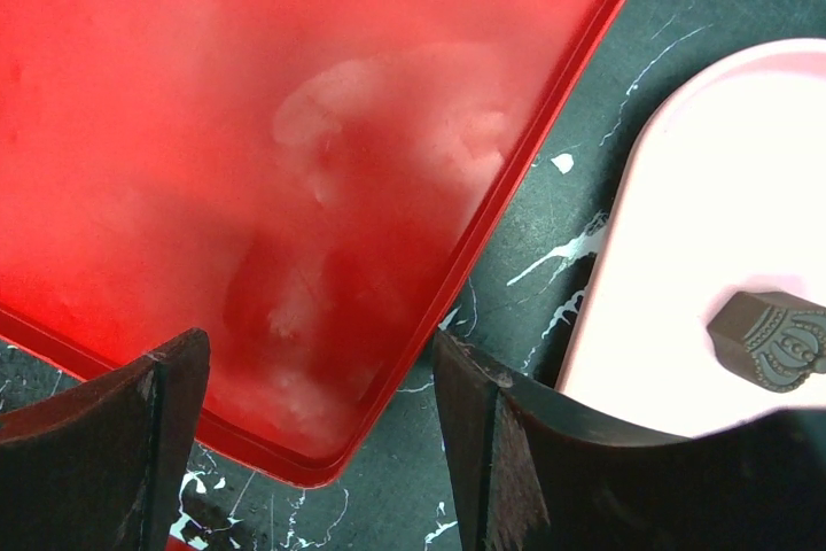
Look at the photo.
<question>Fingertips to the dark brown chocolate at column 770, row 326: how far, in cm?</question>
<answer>roughly 12.3 centimetres</answer>
